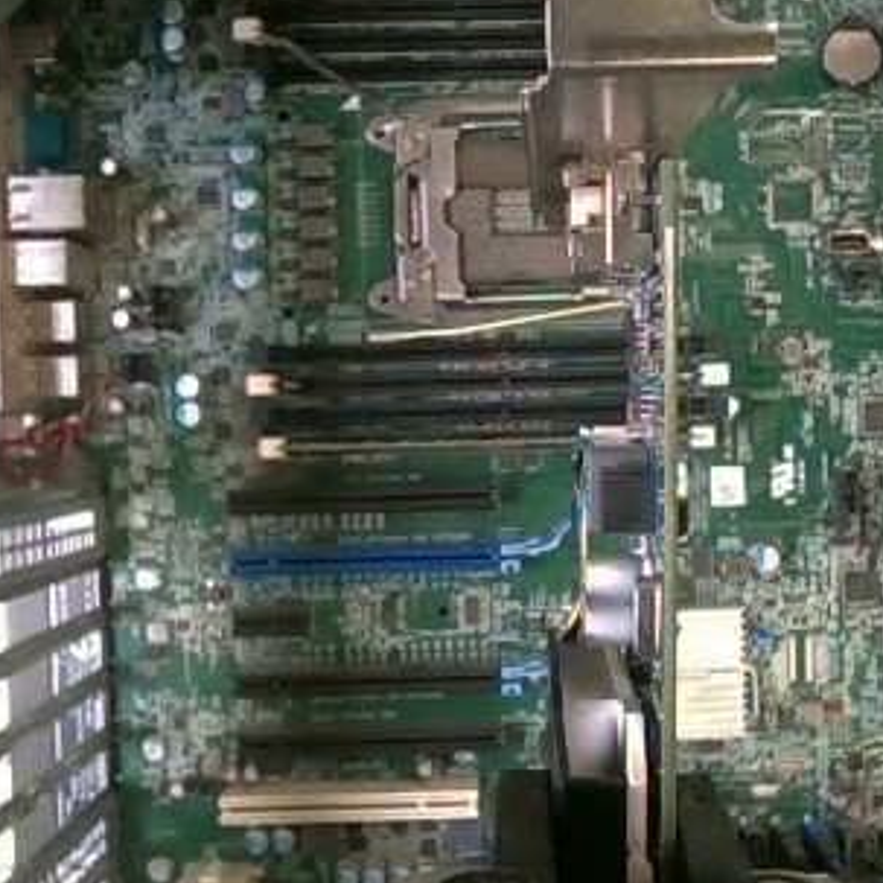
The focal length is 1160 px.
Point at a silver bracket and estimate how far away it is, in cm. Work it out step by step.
Location: (645, 50)
Edges: (549, 56), (776, 56)
Apparent size = 776 - 549 = 227 px
Real size ~ 2.7 cm
Distance from the camera = focal length * real size / apparent size = 1160 * 2.7 / 227 = 13.8 cm
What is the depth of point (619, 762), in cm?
14.9
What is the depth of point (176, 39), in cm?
37.7
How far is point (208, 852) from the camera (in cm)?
39.2
